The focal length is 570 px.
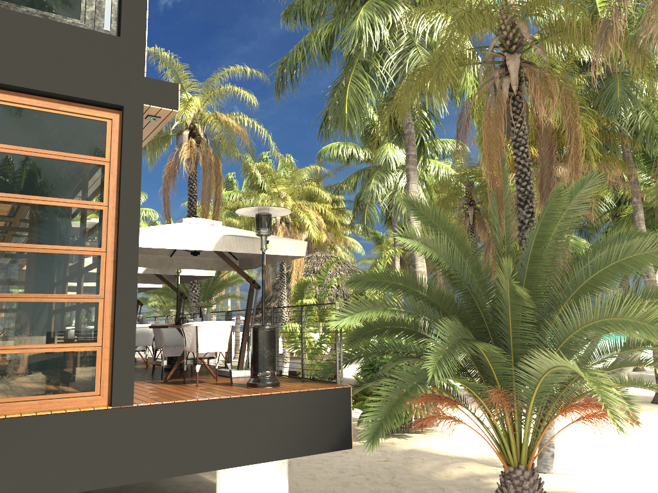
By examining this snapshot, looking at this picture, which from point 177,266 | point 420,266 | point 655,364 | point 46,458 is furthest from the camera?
point 420,266

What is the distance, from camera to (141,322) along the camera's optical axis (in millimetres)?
10929

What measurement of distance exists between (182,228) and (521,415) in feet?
16.7

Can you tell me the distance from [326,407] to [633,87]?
17.7 meters

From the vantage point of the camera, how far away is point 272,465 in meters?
6.22

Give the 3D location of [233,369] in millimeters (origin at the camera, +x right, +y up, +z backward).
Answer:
(-1418, -1990, -8466)

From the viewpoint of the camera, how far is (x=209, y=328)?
278 inches

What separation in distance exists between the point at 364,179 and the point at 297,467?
85.4 ft

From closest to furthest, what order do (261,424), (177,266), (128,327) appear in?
(128,327) → (261,424) → (177,266)

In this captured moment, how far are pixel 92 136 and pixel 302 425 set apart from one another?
3.77 meters

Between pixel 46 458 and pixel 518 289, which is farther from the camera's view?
pixel 518 289

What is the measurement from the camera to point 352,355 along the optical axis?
7670mm

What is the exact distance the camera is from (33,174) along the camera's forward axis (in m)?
5.28

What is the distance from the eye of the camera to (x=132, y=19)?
5.91m

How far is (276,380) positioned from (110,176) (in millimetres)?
2979

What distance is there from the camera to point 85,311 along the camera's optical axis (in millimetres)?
5359

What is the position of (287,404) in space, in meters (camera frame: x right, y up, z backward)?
(-0.45, -1.86, -6.25)

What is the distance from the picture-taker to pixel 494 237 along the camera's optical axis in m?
8.67

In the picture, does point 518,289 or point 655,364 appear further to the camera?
point 655,364

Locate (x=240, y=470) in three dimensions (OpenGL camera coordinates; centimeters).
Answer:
(-95, -253, -613)

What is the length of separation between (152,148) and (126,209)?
60.7 feet

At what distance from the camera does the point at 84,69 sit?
5.57 m

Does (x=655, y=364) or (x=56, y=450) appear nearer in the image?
(x=56, y=450)
